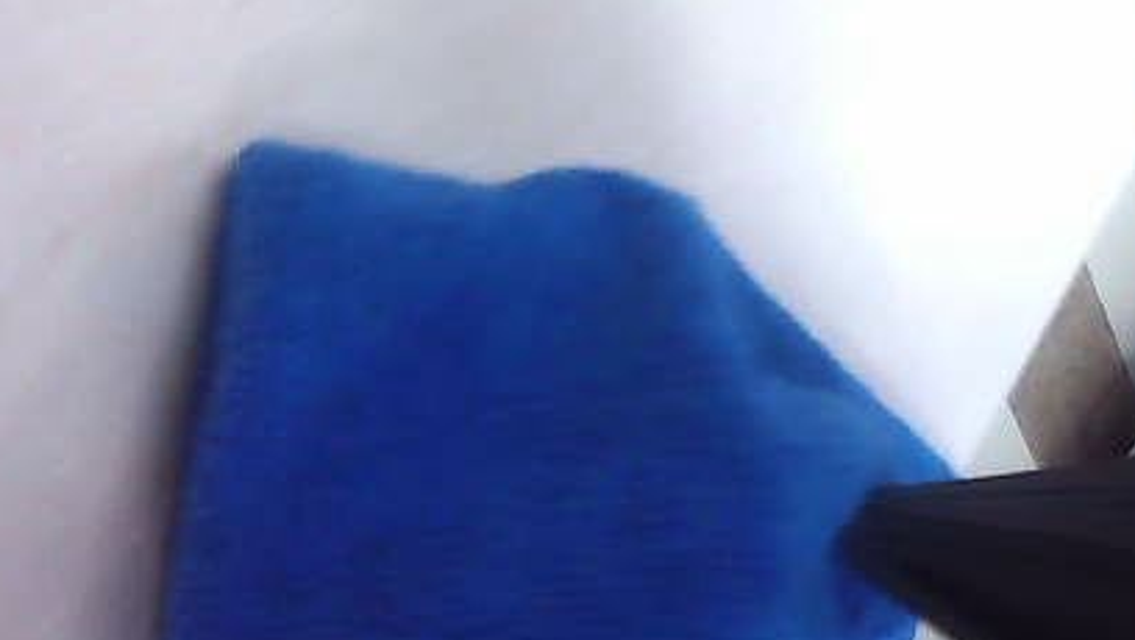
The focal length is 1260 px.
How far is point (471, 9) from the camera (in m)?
0.209
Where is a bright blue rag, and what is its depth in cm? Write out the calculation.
Position in the image: (524, 460)
Edge pixels: (184, 484), (833, 537)
Apparent size = √((833 - 184)² + (537 - 484)²) = 651 px
Real size ≈ 9.2 cm
Distance = focal length · real size / apparent size = 1260 · 9.2 / 651 = 17.8 cm
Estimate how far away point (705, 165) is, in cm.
25.2
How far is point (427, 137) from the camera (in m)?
0.202
